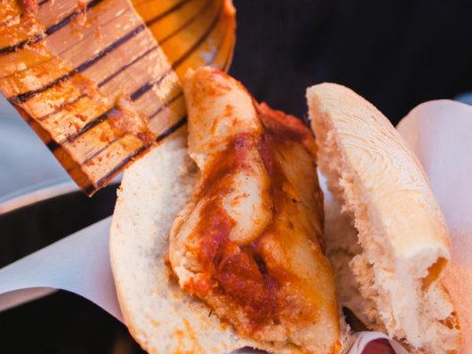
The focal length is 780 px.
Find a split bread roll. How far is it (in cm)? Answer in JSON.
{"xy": [280, 233], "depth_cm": 30.2}
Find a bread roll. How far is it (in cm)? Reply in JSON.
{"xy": [383, 227], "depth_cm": 28.2}
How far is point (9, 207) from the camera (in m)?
0.369
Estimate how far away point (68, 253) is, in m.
0.306
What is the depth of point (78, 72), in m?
0.311
